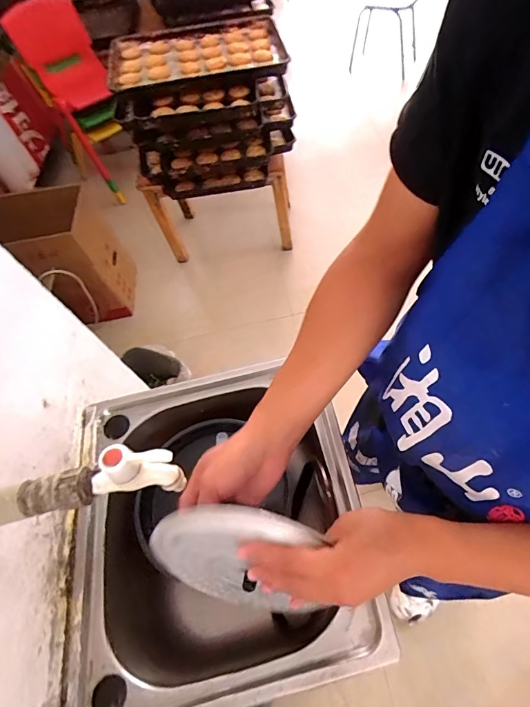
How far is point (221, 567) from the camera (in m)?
0.401
